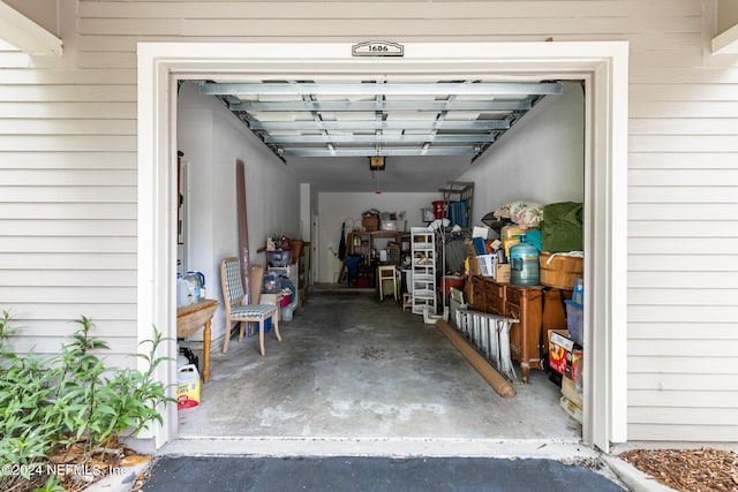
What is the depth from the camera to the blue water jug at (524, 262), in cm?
281.1
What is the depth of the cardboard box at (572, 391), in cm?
215.2
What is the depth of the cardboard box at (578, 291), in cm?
226.2
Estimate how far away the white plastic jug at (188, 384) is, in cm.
221.3
